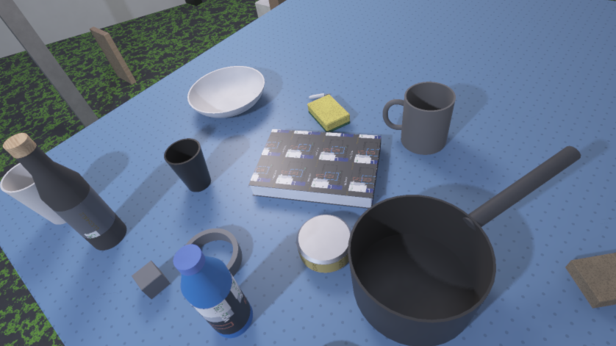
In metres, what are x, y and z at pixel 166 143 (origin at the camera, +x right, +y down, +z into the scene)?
(-0.308, -0.064, 0.781)

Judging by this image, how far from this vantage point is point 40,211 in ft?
2.049

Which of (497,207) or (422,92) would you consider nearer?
(497,207)

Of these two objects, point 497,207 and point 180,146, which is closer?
point 497,207

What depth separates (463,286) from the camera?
1.619 feet

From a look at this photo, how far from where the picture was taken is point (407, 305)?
48.6 cm

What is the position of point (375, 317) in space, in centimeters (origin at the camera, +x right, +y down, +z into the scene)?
(8.2, 17.5, 44.0)

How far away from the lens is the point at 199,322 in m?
0.511

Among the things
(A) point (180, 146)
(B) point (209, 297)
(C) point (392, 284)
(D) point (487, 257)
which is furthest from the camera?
(A) point (180, 146)

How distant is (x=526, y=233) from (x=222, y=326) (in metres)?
0.450

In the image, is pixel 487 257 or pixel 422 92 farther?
pixel 422 92

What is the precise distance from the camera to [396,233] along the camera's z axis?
1.824 ft

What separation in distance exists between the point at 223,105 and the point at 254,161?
0.694 ft

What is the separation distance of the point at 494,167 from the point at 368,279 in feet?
0.996

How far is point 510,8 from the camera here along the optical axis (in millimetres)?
969

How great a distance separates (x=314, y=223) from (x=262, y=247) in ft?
0.312

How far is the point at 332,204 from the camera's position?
61.6 cm

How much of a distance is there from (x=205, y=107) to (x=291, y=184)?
0.344m

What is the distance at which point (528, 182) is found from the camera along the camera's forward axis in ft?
1.521

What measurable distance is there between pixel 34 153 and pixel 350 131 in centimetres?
51.9

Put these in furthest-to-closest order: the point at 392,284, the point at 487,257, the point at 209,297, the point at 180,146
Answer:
1. the point at 180,146
2. the point at 392,284
3. the point at 487,257
4. the point at 209,297

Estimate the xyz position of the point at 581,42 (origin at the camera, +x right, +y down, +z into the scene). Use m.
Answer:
(0.624, -0.299, 0.829)

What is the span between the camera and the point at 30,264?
61.3 cm
